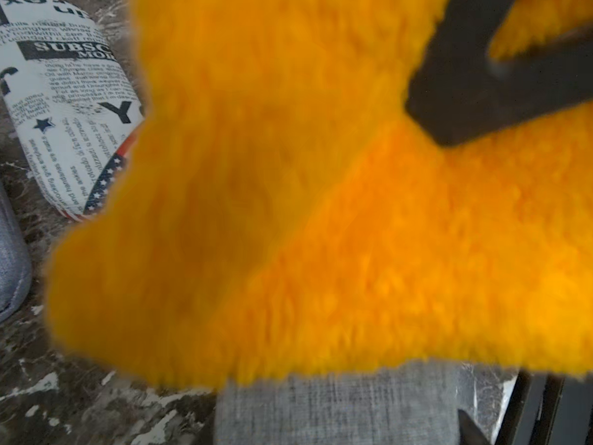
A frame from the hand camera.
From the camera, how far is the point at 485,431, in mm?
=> 74 mm.
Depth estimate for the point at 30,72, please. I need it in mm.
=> 197 mm.
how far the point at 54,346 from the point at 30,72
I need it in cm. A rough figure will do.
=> 13 cm.
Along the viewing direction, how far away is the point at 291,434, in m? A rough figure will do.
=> 0.07 m.
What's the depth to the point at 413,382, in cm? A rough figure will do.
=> 7 cm.
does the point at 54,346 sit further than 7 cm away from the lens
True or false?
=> True.
